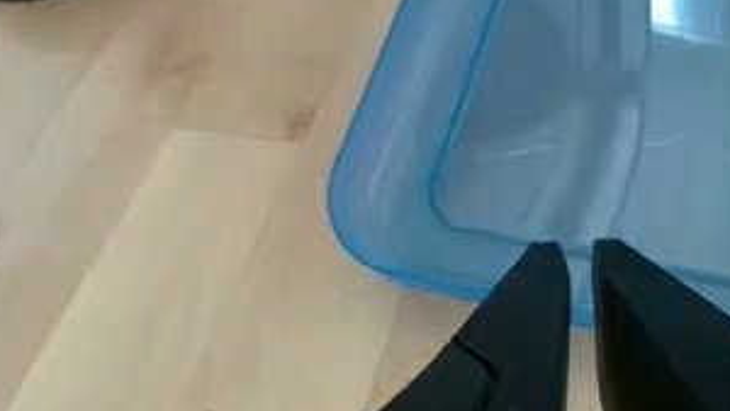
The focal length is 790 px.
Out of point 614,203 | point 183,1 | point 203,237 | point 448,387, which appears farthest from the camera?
point 183,1

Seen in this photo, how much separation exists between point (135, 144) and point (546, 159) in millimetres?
134

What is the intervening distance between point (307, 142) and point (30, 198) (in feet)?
0.299

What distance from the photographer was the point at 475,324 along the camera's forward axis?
0.080 meters

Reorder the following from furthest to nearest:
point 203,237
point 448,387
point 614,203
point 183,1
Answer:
point 183,1, point 203,237, point 614,203, point 448,387

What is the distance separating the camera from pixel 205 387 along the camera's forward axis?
212 mm

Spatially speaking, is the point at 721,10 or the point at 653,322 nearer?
the point at 653,322

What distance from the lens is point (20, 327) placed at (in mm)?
241

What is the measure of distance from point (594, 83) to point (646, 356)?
0.156 m

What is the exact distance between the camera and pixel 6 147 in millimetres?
285

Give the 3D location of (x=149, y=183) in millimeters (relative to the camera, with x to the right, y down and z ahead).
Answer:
(-64, -7, 256)

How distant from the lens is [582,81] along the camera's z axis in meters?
0.221

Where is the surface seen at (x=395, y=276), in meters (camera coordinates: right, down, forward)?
(0.008, 0.017, 0.201)

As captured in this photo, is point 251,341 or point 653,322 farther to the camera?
point 251,341

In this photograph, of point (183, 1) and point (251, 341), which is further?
point (183, 1)

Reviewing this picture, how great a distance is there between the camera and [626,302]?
8.3cm

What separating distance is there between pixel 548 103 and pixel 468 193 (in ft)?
0.119

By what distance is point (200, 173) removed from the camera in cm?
25.2

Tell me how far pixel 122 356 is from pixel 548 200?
120mm

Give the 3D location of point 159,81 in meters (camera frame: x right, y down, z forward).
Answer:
(-0.069, -0.043, 0.280)

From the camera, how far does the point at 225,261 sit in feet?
0.759

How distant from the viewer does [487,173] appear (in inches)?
8.51
